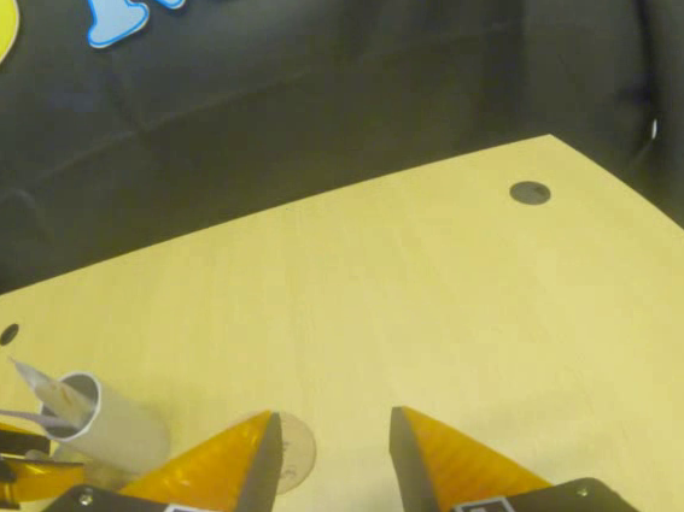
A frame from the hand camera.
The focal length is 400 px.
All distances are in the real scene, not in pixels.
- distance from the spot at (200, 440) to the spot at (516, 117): 0.68 metres
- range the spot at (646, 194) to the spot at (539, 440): 0.66 metres
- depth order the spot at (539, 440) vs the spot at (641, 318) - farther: the spot at (641, 318)
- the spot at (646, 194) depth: 0.59 metres
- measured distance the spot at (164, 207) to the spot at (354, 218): 0.34 metres
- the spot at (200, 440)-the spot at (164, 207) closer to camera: the spot at (200, 440)
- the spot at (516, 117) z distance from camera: 0.57 metres
